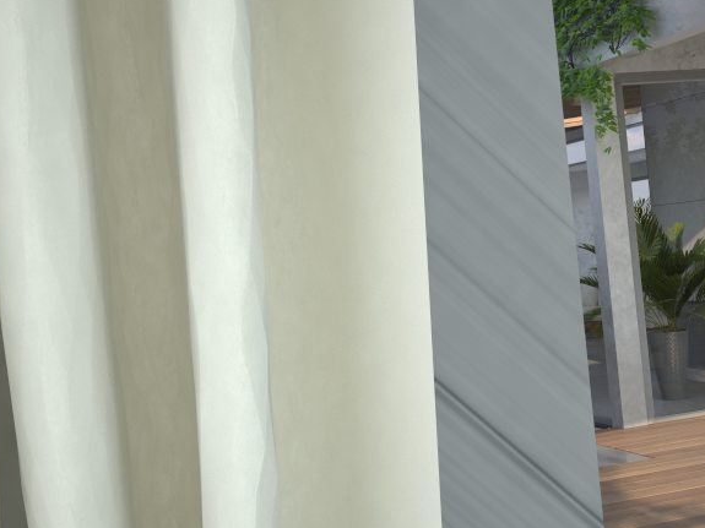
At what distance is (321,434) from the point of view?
66cm

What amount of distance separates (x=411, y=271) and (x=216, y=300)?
12 cm

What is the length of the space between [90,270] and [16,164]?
7 centimetres

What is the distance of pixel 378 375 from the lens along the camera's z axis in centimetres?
63

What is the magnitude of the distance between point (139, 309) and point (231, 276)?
123mm

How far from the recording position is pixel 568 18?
814 cm

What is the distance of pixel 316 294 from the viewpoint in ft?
2.15

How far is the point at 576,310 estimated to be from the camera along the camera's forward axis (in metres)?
0.80

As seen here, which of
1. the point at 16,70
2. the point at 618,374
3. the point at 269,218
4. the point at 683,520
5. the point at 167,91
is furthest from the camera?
the point at 618,374

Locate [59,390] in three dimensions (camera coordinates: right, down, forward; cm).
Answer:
(-14, 6, 53)

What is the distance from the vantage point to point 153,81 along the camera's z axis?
0.63m

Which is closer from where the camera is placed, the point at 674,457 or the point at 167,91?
the point at 167,91

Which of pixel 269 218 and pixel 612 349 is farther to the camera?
pixel 612 349

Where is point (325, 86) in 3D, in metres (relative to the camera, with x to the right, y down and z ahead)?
(-0.02, -0.11, 0.64)

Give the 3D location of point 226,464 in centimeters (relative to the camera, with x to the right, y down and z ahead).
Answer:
(-6, 10, 55)

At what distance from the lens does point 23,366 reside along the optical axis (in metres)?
0.53

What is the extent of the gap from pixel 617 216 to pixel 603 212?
0.11 m

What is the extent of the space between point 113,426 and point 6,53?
200 millimetres

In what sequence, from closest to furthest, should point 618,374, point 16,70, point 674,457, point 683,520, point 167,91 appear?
point 16,70 < point 167,91 < point 683,520 < point 674,457 < point 618,374

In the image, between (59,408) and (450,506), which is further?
(450,506)

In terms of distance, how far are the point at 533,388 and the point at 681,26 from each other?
22.4ft

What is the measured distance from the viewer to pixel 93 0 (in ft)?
2.04

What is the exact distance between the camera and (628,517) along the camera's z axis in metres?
5.64
